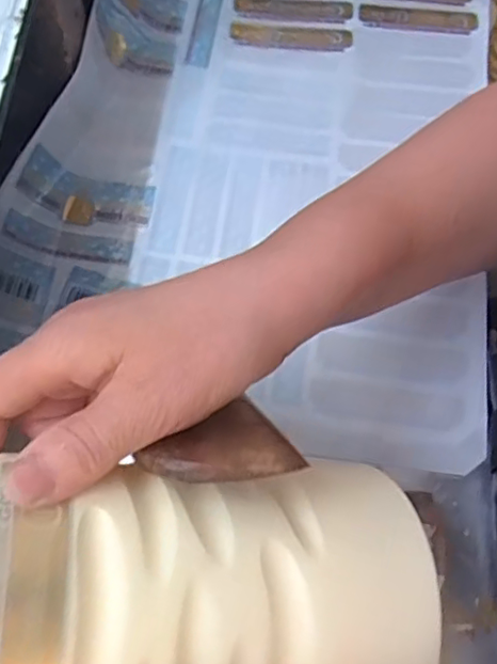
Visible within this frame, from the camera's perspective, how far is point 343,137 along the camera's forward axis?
0.449 metres

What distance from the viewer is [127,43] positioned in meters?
0.467

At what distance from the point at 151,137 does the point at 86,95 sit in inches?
2.01

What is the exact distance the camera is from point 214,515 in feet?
0.736

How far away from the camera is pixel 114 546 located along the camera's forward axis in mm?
212

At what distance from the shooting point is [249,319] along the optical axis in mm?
220

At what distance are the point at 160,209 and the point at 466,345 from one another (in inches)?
8.67

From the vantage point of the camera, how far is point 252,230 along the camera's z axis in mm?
422

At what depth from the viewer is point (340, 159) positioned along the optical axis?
441mm

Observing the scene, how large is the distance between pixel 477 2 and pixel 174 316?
44.1 centimetres

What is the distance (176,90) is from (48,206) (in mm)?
136

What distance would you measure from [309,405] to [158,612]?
0.624 feet

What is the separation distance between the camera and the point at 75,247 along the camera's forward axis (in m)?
0.415

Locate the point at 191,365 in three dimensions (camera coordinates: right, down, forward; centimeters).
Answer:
(-1.9, 1.2, 21.1)

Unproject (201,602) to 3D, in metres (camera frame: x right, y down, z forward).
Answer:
(-0.016, 0.092, 0.209)

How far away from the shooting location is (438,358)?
394 mm

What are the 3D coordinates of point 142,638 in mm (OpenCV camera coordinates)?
(-35, 101, 203)
